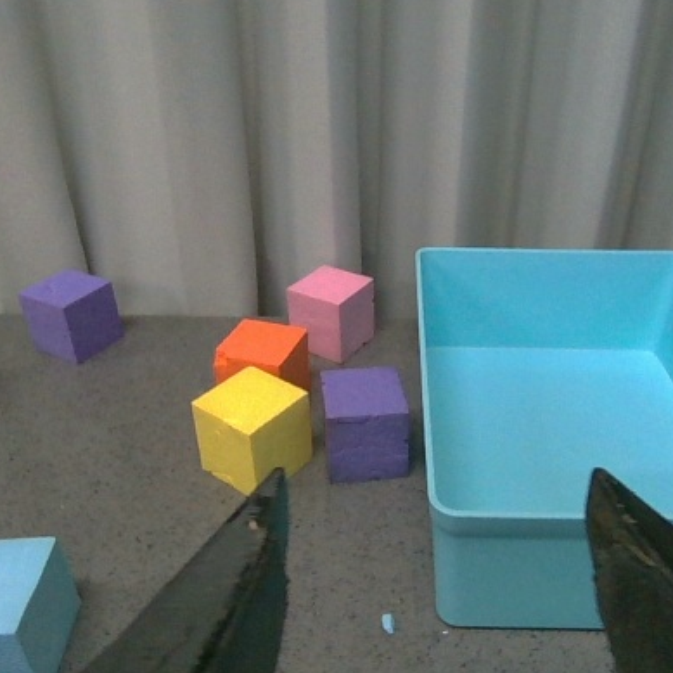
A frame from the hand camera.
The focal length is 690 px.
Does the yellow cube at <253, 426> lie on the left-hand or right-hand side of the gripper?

The yellow cube at <253, 426>? left.

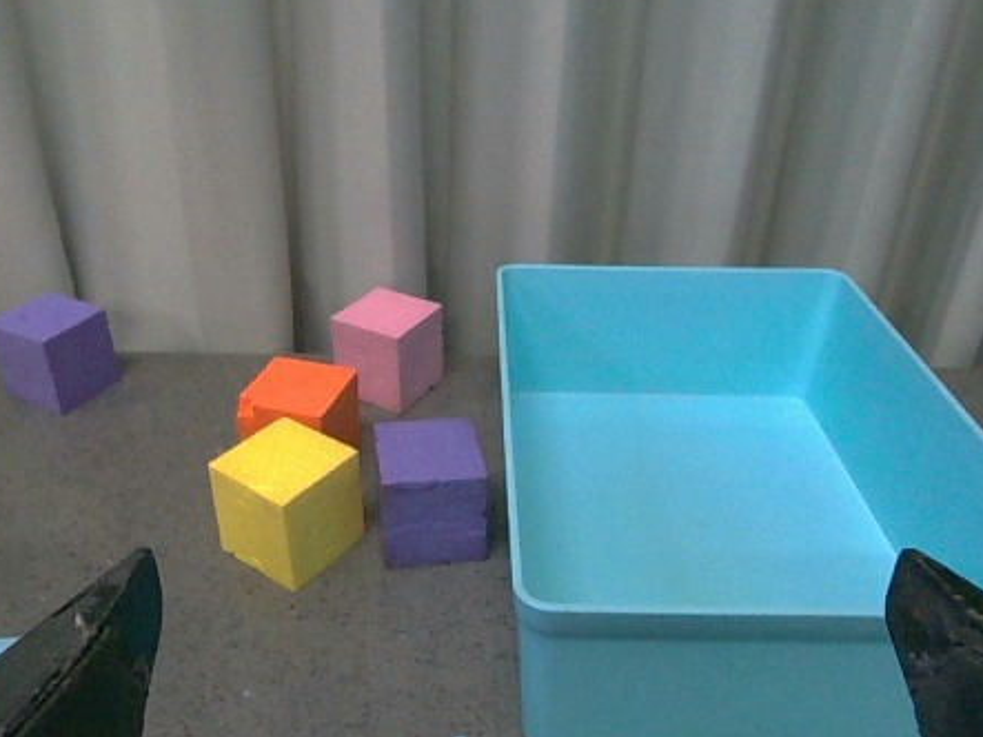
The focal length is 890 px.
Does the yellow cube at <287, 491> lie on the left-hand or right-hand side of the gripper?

The yellow cube at <287, 491>? left.

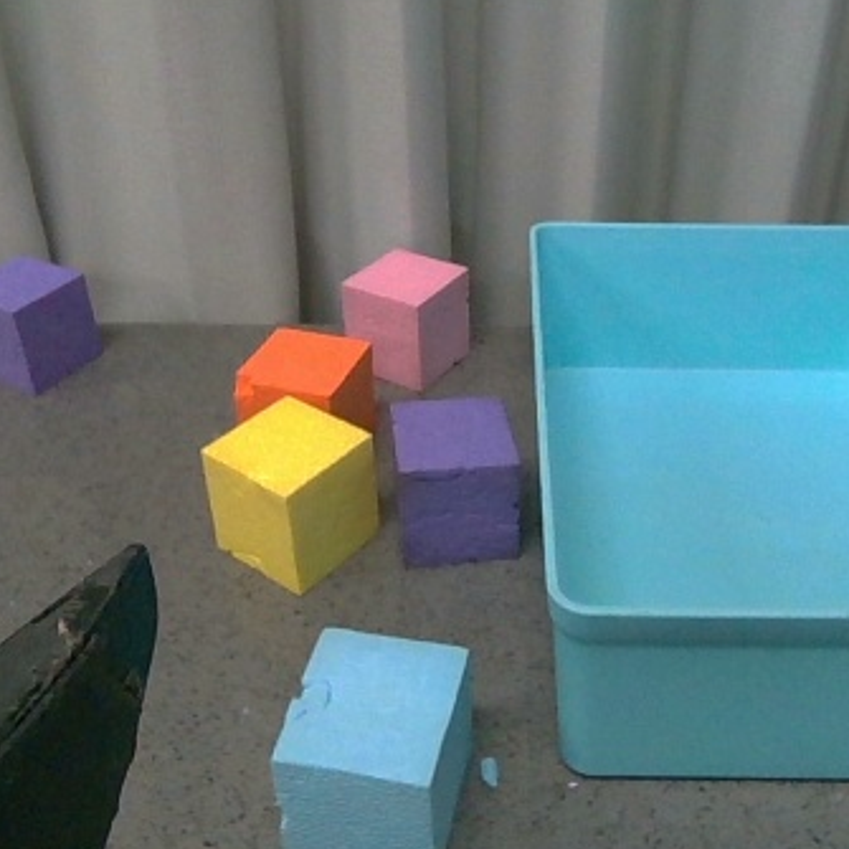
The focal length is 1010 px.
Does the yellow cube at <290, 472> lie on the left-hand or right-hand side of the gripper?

The yellow cube at <290, 472>? left.

